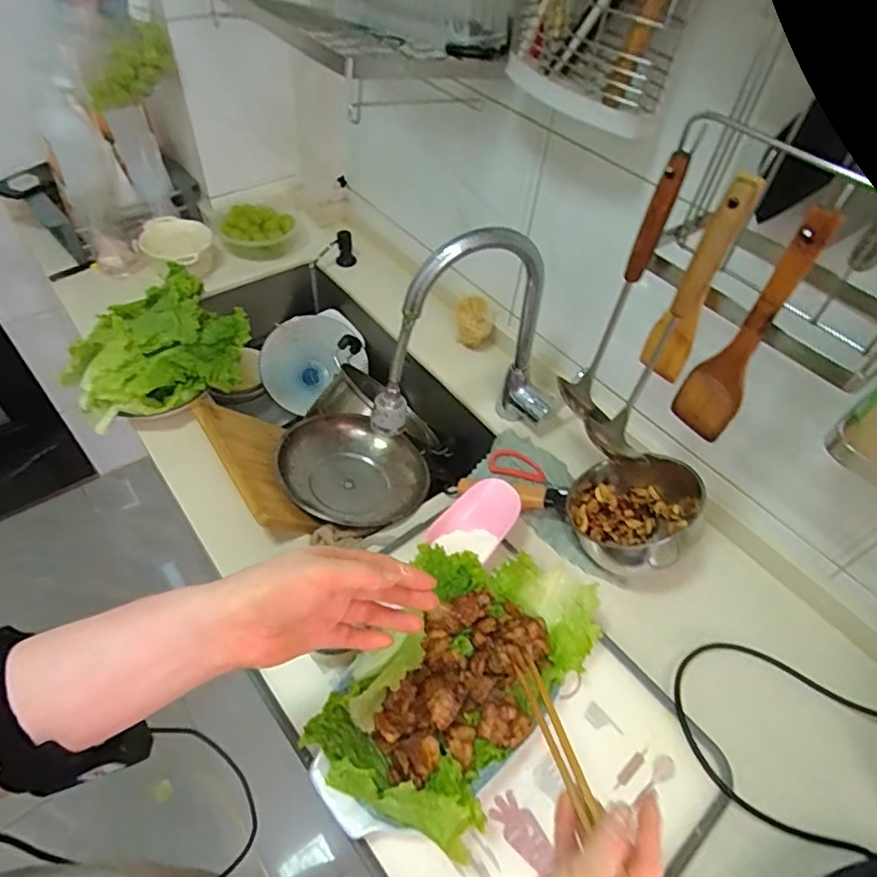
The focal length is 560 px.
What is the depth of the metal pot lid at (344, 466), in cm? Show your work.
Opposite edges: (277, 473), (430, 473)
True size ≈ 22.5 cm
Size in pixels = 430 − 277 = 153 px
Depth = focal length × true size ÷ size in pixels = 560 × 22.5 ÷ 153 = 82.4 cm
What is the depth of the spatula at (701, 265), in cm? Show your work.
Opposite edges: (745, 172), (656, 374)
True size ≈ 20.0 cm
Size in pixels = √((745 − 656)² + (374 − 172)²) = 221 px
Depth = focal length × true size ÷ size in pixels = 560 × 20.0 ÷ 221 = 50.7 cm
